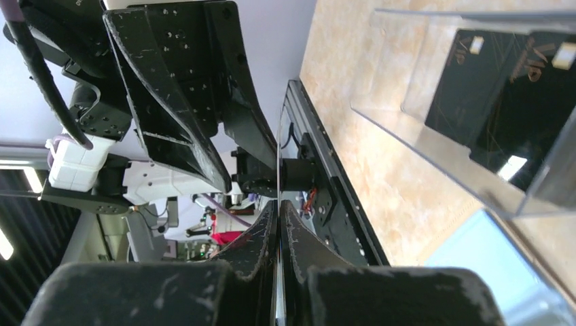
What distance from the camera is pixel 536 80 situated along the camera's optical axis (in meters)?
0.183

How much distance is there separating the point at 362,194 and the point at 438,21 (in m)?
0.222

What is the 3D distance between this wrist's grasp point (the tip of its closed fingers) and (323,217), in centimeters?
37.3

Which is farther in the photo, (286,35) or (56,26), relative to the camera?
(286,35)

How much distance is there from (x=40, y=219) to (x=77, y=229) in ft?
2.999

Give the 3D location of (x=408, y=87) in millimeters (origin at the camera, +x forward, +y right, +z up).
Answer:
(314, 129, 83)

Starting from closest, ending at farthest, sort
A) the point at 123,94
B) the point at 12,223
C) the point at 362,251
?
the point at 123,94, the point at 362,251, the point at 12,223

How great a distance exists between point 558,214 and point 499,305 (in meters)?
0.078

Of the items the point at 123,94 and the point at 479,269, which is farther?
the point at 123,94

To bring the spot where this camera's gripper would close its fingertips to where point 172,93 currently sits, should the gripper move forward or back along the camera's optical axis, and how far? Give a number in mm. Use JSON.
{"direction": "forward", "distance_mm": 26}

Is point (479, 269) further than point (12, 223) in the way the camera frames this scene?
No

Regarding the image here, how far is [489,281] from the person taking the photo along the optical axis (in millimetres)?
218

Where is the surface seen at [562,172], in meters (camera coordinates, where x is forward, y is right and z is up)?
(0.172, 0.163, -0.004)

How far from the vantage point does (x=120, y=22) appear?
0.165 m

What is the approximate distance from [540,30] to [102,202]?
55.2 centimetres

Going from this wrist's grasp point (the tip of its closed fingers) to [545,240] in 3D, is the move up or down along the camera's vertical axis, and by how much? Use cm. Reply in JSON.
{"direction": "down", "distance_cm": 2.8}

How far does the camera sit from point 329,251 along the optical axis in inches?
3.28

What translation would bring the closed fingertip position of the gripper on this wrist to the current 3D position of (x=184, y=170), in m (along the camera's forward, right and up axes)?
(0.048, -0.066, 0.017)

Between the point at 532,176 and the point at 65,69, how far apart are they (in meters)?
0.368

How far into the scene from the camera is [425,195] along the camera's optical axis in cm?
28.7

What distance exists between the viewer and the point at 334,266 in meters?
0.072

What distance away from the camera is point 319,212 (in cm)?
52.1

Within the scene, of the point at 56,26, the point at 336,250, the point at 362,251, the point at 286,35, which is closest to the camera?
the point at 56,26

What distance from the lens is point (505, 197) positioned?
209 mm

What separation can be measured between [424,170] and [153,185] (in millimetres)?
396

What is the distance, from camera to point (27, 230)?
3480 mm

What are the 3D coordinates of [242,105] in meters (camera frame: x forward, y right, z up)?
(0.200, -0.031, 0.040)
